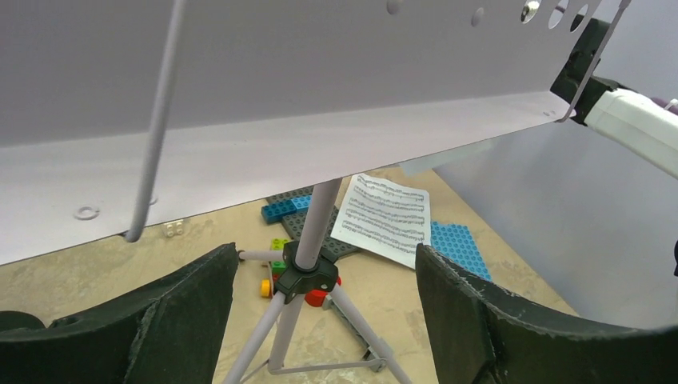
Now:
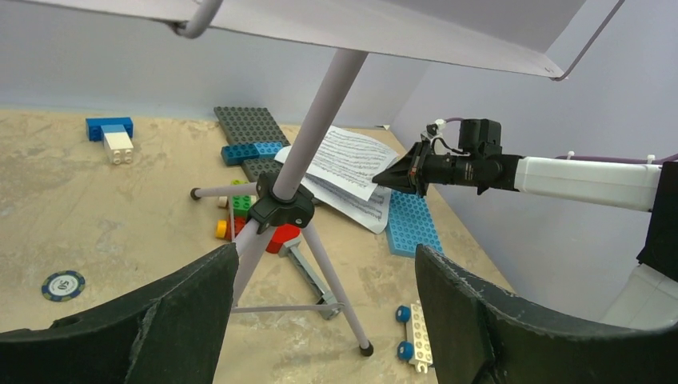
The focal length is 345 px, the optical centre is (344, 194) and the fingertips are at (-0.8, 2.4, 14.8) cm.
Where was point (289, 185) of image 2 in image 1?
[309, 255]
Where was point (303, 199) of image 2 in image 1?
[326, 264]
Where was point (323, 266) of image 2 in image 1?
[357, 322]
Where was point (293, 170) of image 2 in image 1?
[310, 240]
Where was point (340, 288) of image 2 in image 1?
[378, 344]
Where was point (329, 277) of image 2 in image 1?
[364, 334]
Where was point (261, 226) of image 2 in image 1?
[287, 297]
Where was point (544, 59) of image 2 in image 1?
[544, 101]
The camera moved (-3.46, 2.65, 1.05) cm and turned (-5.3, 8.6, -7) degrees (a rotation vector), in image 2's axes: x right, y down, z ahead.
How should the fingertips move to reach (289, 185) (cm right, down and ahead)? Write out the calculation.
Same point in image 1: (309, 255)
Lens distortion: small
With the camera's turn undone = (309, 255) rotated by (5.3, -8.6, 7) degrees = (251, 216)
Shift in x = 251 - 289 = -38 px
Pixels from centre = 251 - 344 = -93 px
Depth = (focal length * move right - pixels from centre * move ahead) / shift = (345 * (-3.46) - (-93) * 1.05) / (-38) = (-1193.7 - (-97.65)) / (-38) = -1096.05 / (-38) = 28.8 cm
Right of the camera = (x - centre x) * depth / focal length = (289 - 344) * 28.8 / 345 = -4.6 cm
Down from the camera = (y - centre y) * depth / focal length = (185 - 194) * 28.8 / 345 = -0.8 cm
Offset = (right, down, depth) - fingertips = (-4.6, -0.8, 28.8) - (-0.8, 2.4, 14.8) = (-3.8, -3.2, 14.0) cm
Between the fingers? no
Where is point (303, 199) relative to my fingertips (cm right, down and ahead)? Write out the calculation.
Same point in image 1: (326, 264)
Lens distortion: small
With the camera's turn undone = (326, 264) rotated by (5.3, -8.6, 7) degrees = (267, 227)
Shift in x = 267 - 303 = -36 px
Pixels from centre = 267 - 344 = -77 px
Depth = (focal length * move right - pixels from centre * move ahead) / shift = (345 * (-3.46) - (-77) * 1.05) / (-36) = (-1193.7 - (-80.85)) / (-36) = -1112.85 / (-36) = 30.9 cm
Right of the camera = (x - centre x) * depth / focal length = (303 - 344) * 30.9 / 345 = -3.7 cm
Down from the camera = (y - centre y) * depth / focal length = (199 - 194) * 30.9 / 345 = 0.4 cm
Offset = (right, down, depth) - fingertips = (-3.7, 0.4, 30.9) - (-0.8, 2.4, 14.8) = (-2.9, -2.0, 16.1) cm
Between the fingers? no
